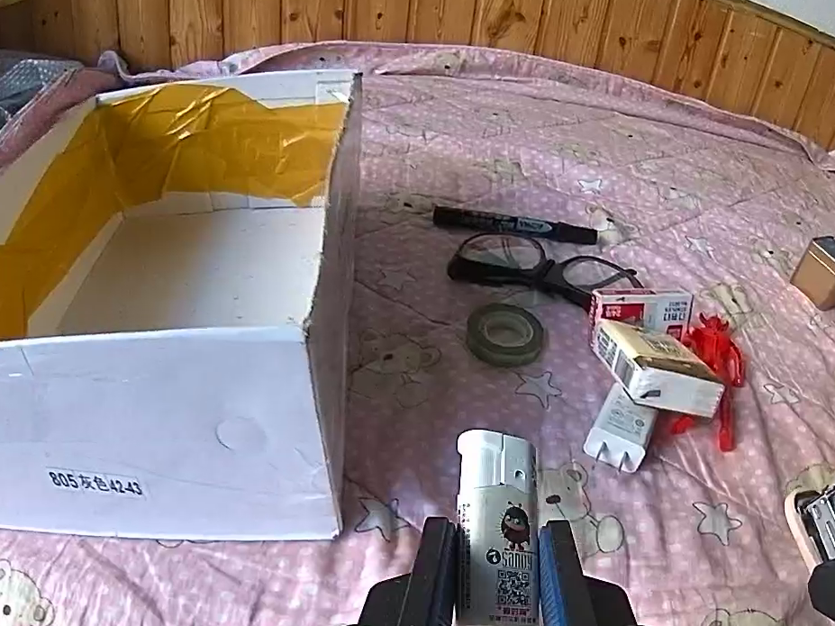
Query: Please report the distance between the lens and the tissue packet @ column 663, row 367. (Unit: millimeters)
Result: about 273 mm
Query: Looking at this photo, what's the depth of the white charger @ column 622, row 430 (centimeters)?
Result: about 28.2 cm
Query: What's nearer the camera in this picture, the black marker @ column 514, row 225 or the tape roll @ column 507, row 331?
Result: the tape roll
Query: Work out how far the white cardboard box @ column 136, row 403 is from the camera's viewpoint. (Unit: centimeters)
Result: about 15.9 cm
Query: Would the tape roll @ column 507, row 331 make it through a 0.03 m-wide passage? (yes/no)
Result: no
